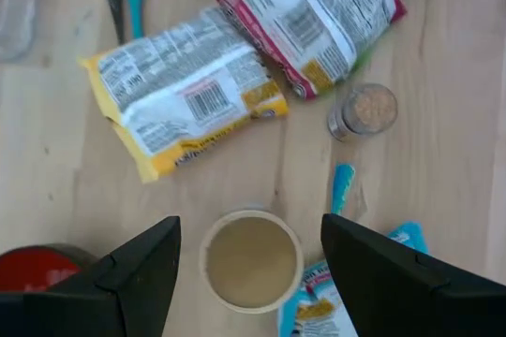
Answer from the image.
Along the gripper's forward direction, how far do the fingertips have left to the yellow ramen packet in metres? 0.154m
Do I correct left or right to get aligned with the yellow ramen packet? left
